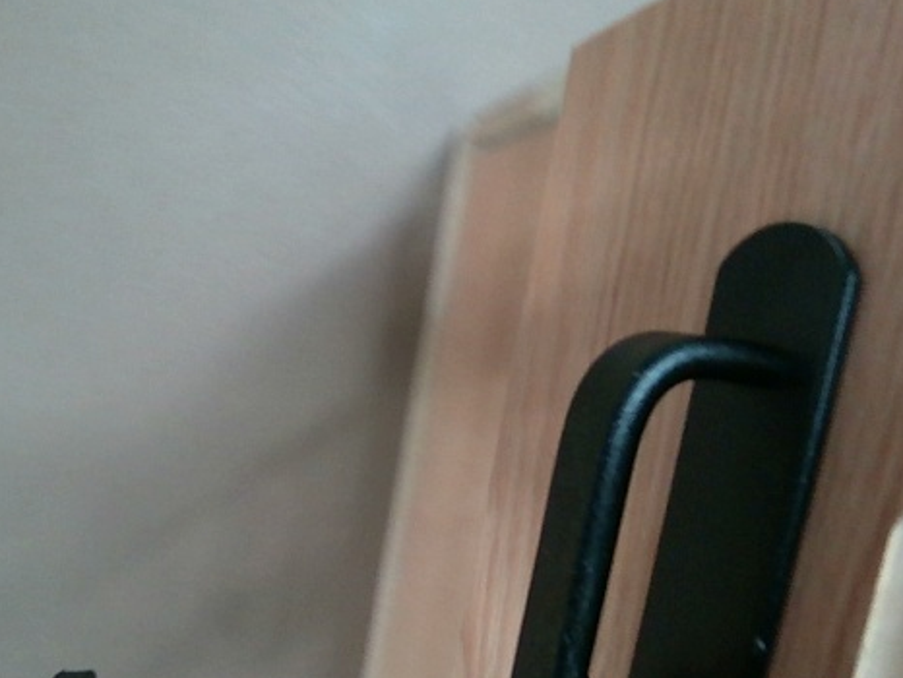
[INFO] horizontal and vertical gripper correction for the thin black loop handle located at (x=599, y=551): Right: 0.046 meters / up: 0.038 meters
